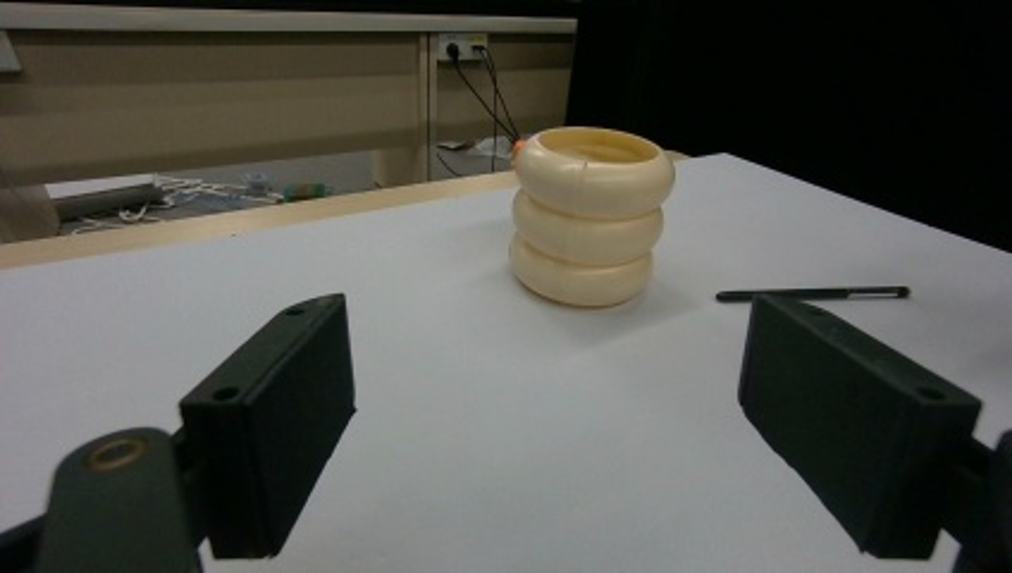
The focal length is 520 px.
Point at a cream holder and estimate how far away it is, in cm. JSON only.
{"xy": [595, 173], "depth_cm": 29.3}
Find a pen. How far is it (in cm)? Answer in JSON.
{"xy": [834, 292], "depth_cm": 37.5}
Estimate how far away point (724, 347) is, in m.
0.319
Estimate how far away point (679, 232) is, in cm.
46.0
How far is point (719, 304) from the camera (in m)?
0.362
